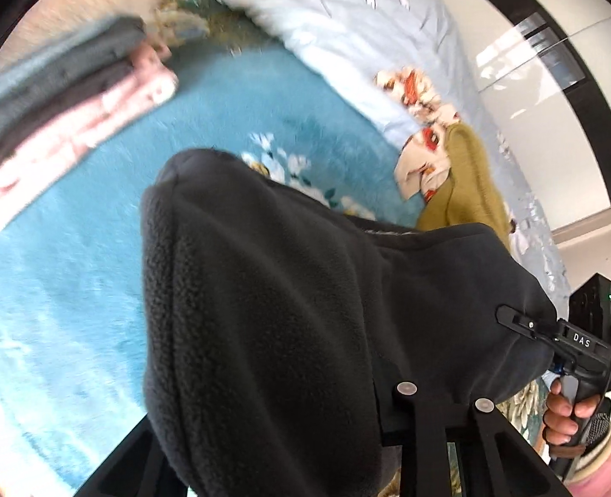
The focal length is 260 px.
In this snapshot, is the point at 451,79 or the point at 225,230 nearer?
the point at 225,230

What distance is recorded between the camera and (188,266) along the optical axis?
0.07 m

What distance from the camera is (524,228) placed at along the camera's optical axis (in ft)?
2.32

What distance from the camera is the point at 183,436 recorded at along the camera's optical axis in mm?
45

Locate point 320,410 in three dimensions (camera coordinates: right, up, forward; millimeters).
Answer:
(4, -47, 65)

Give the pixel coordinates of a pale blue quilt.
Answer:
(359, 26)

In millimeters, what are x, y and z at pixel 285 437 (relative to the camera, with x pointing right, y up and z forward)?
(-6, -52, 58)

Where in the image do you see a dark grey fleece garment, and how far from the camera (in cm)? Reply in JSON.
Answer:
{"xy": [274, 311], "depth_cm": 7.8}

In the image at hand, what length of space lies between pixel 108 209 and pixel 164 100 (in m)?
0.17

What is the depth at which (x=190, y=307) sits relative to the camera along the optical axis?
2.54 inches

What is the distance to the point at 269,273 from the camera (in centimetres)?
8.5

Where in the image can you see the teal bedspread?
(61, 277)

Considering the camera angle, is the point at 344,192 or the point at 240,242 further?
the point at 344,192

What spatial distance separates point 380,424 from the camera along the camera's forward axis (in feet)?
0.20

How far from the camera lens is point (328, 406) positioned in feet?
0.22

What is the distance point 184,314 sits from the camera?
63 millimetres

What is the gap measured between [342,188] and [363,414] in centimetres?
33.0

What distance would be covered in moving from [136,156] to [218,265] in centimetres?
29.2

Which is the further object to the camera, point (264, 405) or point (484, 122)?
point (484, 122)

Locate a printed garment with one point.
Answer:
(423, 149)

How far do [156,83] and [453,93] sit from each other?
0.76 meters
